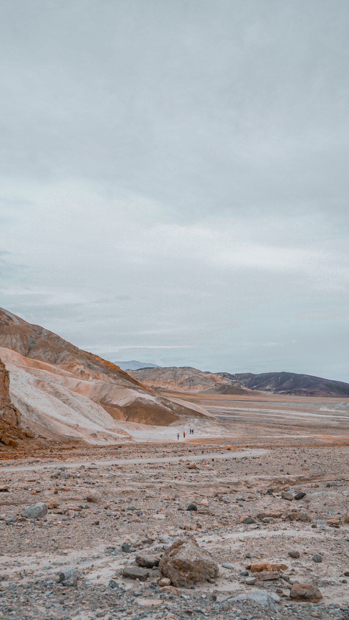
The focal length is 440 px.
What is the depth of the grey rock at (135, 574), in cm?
625.4
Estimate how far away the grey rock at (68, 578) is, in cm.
598.8
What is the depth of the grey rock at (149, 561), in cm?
657.0
